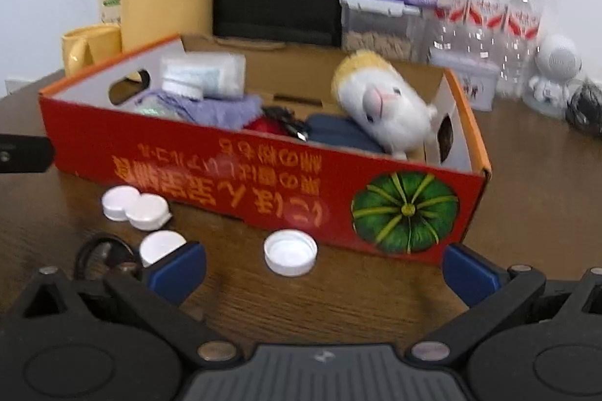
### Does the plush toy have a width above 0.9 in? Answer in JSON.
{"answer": true}

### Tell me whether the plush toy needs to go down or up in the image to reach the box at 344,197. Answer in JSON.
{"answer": "down"}

